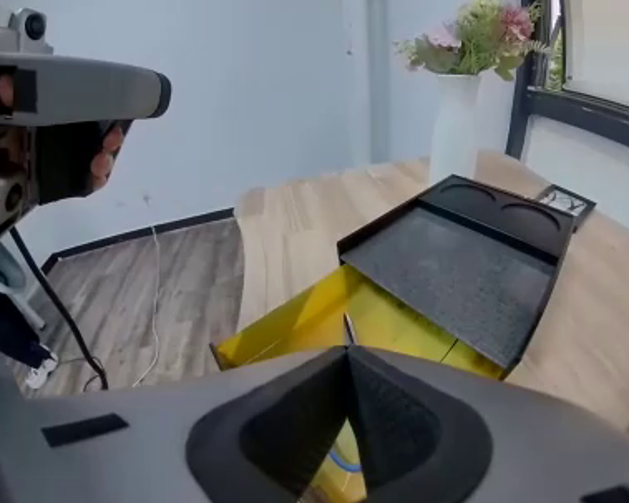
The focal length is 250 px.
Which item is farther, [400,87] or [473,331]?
[400,87]

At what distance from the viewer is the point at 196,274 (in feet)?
5.046

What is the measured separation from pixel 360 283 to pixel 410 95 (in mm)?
1224

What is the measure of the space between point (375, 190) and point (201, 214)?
173.1cm

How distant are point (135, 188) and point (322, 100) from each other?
5.008ft

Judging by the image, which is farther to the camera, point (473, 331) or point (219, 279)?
point (219, 279)

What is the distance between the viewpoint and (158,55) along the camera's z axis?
120.8 cm

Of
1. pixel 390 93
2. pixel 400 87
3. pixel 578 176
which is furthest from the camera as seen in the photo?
pixel 390 93

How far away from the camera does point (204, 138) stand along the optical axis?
1.567m

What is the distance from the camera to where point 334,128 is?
1.634 metres

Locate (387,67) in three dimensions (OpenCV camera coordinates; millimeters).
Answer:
(404, -1077, 1193)

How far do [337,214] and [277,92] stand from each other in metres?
1.404

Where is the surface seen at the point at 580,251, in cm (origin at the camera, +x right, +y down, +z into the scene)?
(41.6, 1.2, 26.9)

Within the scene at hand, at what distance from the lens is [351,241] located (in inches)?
11.06

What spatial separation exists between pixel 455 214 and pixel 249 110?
1.622 meters

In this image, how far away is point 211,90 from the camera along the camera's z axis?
1.392 m

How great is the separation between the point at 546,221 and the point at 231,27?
183.5 centimetres

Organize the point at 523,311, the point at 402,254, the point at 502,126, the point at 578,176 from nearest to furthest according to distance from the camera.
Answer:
the point at 523,311 < the point at 402,254 < the point at 578,176 < the point at 502,126

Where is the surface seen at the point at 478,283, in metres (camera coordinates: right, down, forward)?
(0.158, 0.034, 0.212)

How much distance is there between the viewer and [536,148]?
73.6cm

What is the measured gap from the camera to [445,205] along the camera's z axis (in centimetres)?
30.1

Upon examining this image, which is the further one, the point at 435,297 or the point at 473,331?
the point at 435,297

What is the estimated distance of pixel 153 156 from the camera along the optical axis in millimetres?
1580
